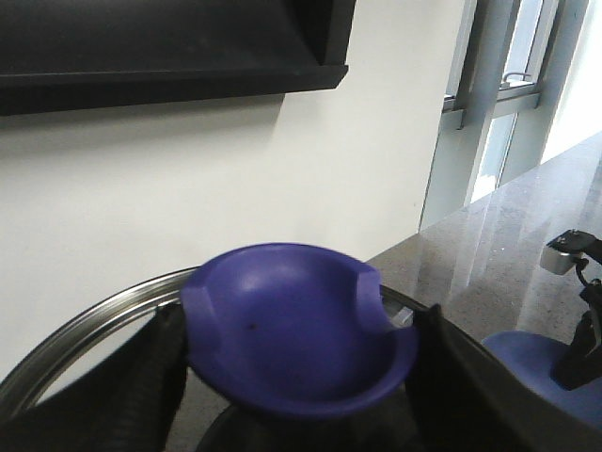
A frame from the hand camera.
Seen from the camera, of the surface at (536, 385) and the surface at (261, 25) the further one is the surface at (536, 385).
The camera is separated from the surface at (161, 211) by 42.3 cm.
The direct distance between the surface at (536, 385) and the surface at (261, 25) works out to 43.0 cm.
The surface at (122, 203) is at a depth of 39.1 cm.
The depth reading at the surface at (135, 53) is 29.9 cm.
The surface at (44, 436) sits 6.0 cm from the camera.
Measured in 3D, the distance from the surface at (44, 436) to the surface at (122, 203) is 35.2 cm.
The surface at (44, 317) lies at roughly 36.8 cm from the camera.
